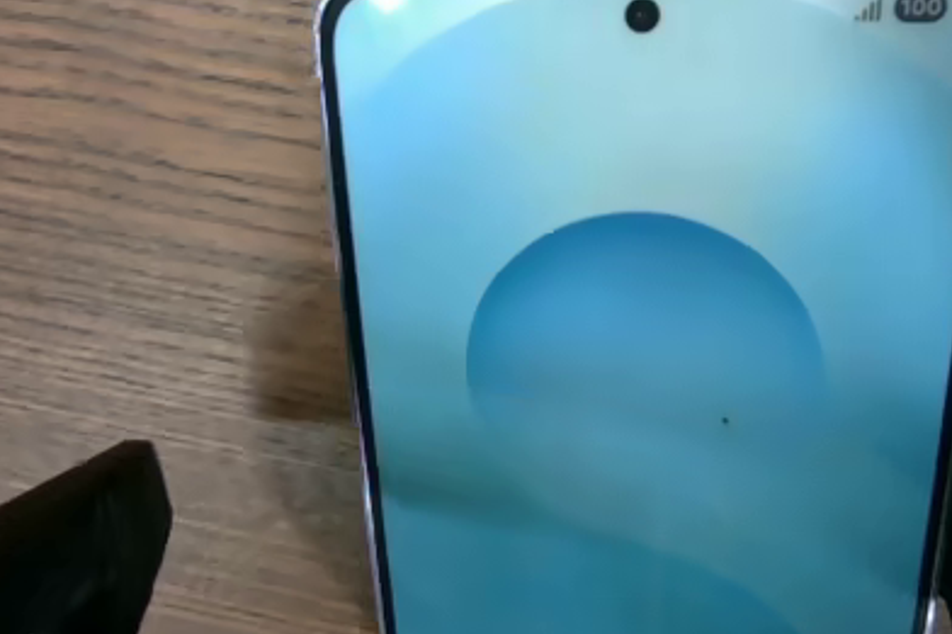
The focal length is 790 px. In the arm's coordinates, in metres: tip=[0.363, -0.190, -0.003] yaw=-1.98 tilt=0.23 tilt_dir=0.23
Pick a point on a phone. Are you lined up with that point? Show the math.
Phone: at (654, 326)
Spot straight below the gripper: (547, 484)
Error right in the picture ~ 0.011 m
Error up in the picture ~ 0.022 m
Picture right, in the arm's axes = (cos(yaw), sin(yaw)) = (cos(-1.98), sin(-1.98)) = (-0.398, -0.917)
Picture up, in the arm's axes = (-sin(yaw), cos(yaw)) = (0.917, -0.398)
Move = error right * picture right + error up * picture up = 0.011 * (-0.398, -0.917) + 0.022 * (0.917, -0.398) = (0.016, -0.019) m
Target = tip + move = (0.363, -0.190) + (0.016, -0.019) = (0.379, -0.209) m
Length of the move = sqrt(0.016**2 + (-0.019)**2) = 0.025 m
Lined up (within 0.02 m)? 0.025 >= 0.02, so no
